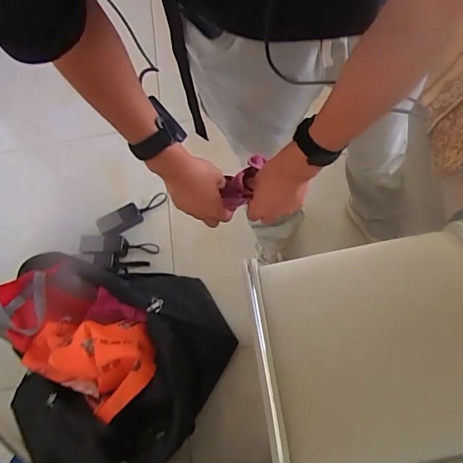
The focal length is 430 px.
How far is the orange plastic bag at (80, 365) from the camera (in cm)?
94.0
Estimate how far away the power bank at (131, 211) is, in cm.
130.8
